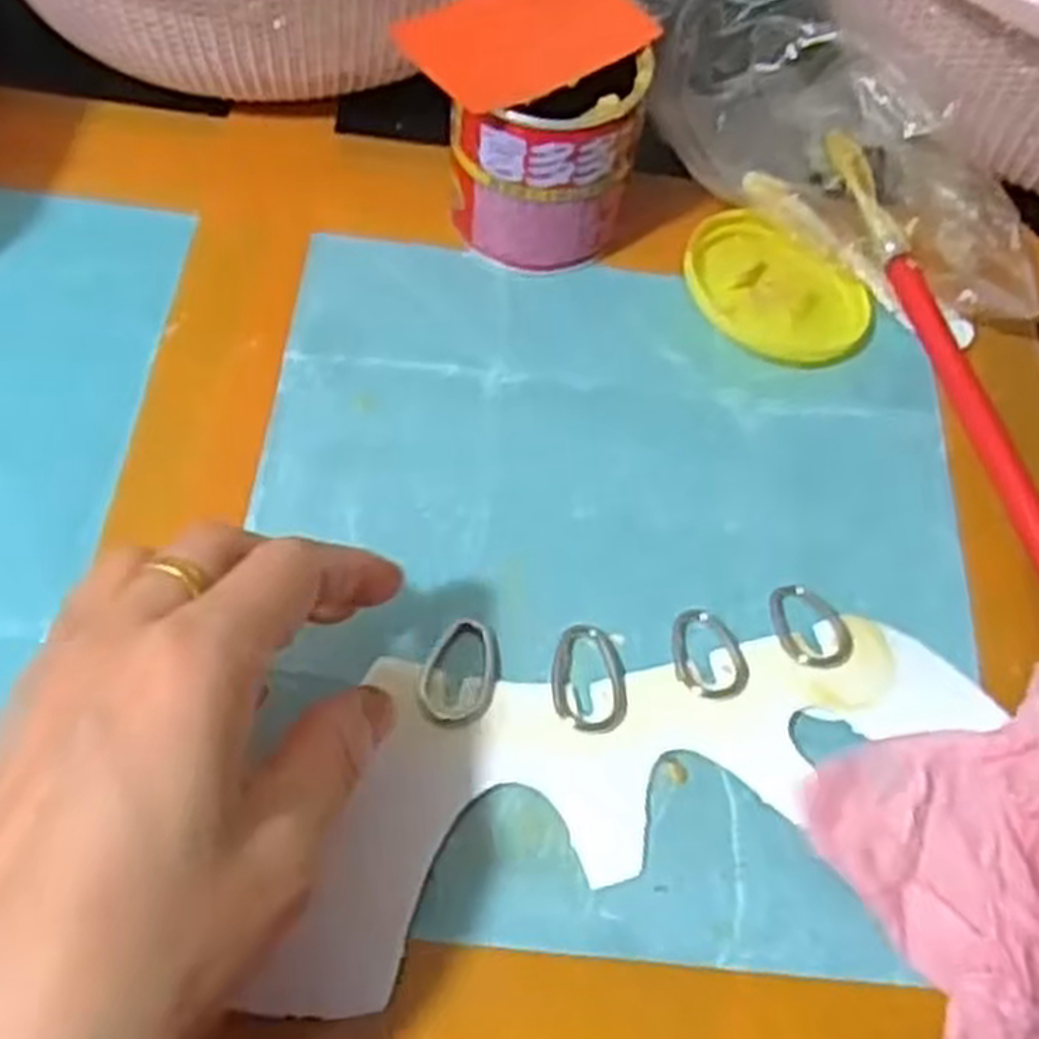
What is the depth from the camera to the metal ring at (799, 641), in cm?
33.4
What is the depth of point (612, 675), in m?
0.321
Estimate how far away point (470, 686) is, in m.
0.320
